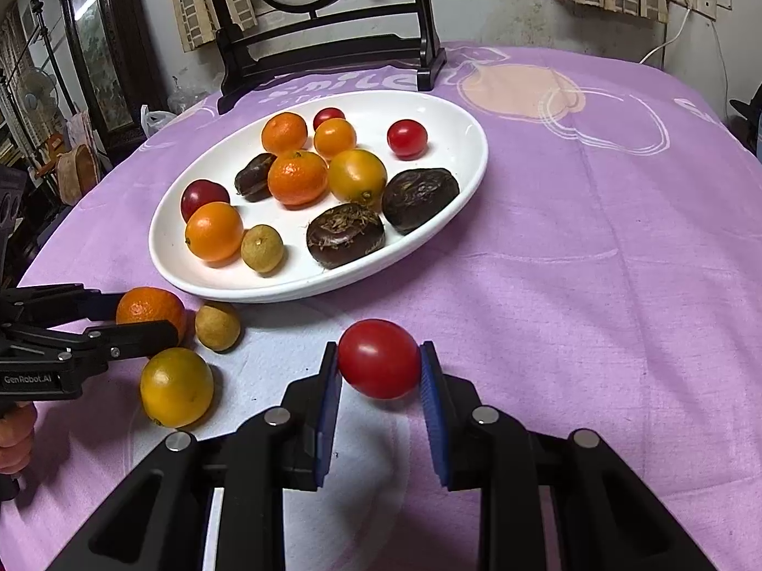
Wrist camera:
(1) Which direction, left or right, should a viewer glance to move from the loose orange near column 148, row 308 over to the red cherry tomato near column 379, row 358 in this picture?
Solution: right
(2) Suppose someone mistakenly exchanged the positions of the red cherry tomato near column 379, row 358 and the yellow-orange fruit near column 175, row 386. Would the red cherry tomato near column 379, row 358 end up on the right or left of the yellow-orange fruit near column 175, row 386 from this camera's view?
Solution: left
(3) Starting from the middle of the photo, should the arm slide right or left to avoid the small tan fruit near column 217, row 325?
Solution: right
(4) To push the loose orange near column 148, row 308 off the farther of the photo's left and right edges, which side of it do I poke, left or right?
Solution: left
